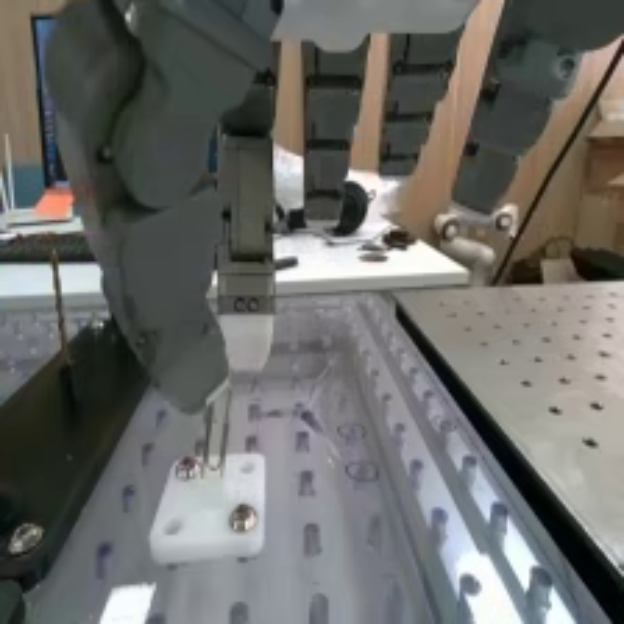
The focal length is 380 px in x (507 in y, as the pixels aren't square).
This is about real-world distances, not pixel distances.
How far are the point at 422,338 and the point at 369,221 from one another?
2.567 feet

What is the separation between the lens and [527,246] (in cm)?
283.5

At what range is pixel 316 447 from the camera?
18.7cm

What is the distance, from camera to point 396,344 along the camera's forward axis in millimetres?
277

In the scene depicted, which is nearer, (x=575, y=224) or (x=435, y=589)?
(x=435, y=589)

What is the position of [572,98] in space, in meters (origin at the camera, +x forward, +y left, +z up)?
(2.635, -1.785, 1.112)

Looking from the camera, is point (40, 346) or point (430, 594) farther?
point (40, 346)

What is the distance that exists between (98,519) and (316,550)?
8.6 centimetres

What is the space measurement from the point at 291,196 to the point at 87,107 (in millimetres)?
988

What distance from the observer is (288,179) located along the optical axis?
1.009 meters

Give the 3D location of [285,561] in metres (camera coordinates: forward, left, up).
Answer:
(0.135, 0.011, -0.067)

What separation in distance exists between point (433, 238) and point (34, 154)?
8.641 ft

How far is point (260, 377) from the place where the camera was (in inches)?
9.59

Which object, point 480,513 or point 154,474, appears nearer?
point 480,513

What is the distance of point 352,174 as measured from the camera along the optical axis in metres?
1.113

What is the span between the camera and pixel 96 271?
28.06 inches

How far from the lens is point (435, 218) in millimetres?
2599
